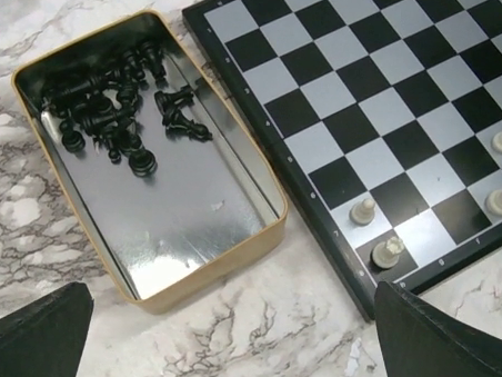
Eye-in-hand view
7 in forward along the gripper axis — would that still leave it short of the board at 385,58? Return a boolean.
true
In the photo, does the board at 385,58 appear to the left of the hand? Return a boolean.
false
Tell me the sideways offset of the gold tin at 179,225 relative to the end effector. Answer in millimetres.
left 45 mm
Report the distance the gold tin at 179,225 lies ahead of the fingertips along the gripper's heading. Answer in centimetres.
14.4 cm
